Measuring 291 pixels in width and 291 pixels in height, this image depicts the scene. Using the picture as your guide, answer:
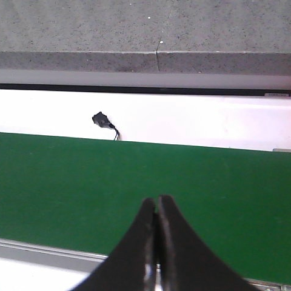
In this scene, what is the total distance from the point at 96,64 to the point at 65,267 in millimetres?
321

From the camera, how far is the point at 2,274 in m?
0.379

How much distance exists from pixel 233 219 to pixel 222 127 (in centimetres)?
20.1

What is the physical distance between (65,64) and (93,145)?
205mm

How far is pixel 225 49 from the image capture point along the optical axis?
448 mm

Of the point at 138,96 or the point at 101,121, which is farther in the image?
the point at 138,96

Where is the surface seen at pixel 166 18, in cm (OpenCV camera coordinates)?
(3.8, -22.6, 53.1)

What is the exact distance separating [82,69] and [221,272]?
508 millimetres

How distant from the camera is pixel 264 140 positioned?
448 mm

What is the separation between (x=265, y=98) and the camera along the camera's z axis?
1.649 feet

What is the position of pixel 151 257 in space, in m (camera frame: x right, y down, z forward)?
(0.002, 0.029, 0.078)

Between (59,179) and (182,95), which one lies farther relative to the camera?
(182,95)

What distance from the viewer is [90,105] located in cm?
55.7

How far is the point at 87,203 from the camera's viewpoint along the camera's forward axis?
1.133 feet

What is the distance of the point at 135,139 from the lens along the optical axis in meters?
0.488

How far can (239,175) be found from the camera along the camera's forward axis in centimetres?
33.7

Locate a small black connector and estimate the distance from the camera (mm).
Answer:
(103, 120), 511 mm

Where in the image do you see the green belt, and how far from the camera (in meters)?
(145, 182), 0.351 meters

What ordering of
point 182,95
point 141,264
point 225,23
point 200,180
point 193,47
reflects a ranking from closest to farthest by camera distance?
point 141,264, point 200,180, point 193,47, point 225,23, point 182,95
